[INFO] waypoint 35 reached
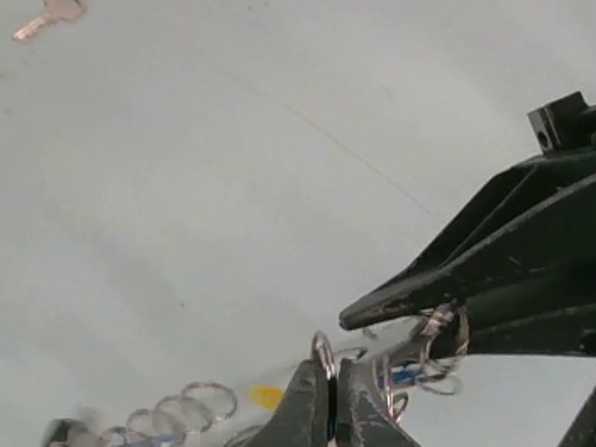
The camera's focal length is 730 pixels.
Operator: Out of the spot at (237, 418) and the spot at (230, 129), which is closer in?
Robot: The spot at (237, 418).
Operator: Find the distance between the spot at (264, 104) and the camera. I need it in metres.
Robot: Roughly 0.505 m.
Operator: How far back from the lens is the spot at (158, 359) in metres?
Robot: Roughly 0.425 m.
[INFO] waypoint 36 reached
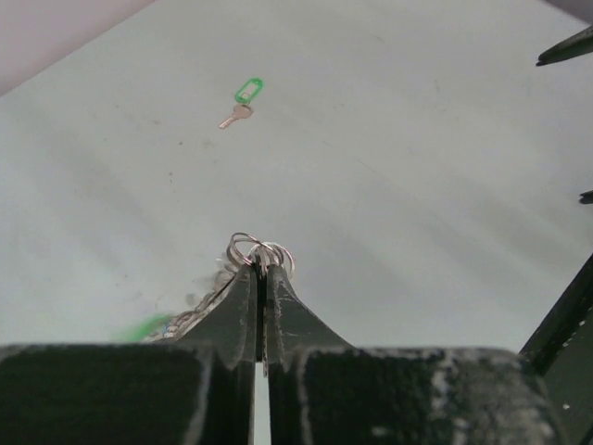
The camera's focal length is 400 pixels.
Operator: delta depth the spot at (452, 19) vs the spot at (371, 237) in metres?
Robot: Roughly 0.154 m.
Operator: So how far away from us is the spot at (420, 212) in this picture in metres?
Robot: Roughly 0.491 m.
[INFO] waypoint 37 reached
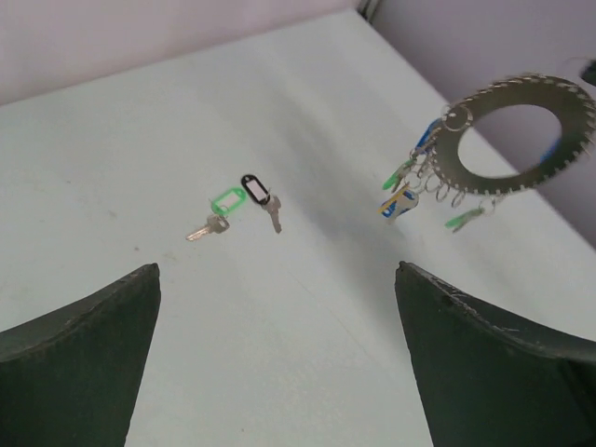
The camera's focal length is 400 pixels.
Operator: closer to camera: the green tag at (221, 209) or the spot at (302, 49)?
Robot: The green tag at (221, 209).
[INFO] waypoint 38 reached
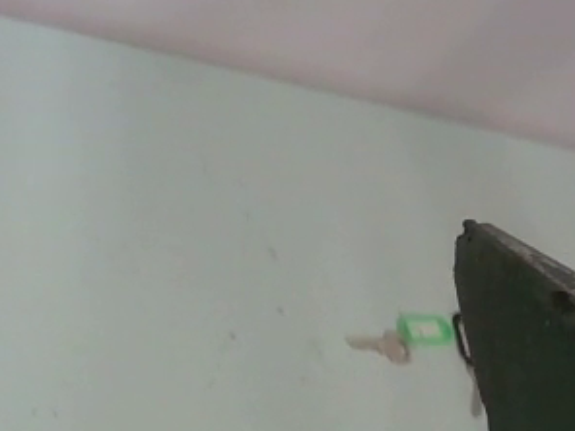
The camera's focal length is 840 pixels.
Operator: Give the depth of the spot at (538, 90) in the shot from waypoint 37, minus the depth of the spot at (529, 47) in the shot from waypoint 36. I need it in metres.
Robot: -0.294 m.
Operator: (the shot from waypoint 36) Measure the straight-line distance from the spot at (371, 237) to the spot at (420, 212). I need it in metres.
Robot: Roughly 0.070 m.
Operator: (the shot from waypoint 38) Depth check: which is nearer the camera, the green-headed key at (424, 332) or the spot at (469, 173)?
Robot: The green-headed key at (424, 332).
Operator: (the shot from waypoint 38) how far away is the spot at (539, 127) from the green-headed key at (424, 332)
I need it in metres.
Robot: Roughly 0.314 m.
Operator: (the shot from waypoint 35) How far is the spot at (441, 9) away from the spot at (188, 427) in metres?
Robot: Roughly 0.363 m.
